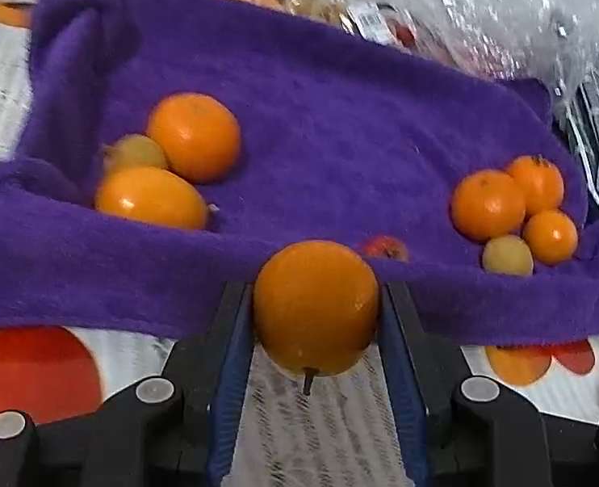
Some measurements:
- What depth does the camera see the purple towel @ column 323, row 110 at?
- ~29.8 cm
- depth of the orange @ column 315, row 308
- ~11.0 cm
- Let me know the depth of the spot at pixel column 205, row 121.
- ~20.2 cm
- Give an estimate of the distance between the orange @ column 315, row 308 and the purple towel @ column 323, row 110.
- ~21.1 cm
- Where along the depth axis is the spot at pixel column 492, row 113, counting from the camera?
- ~36.0 cm
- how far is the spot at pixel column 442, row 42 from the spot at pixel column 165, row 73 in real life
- ~23.9 cm
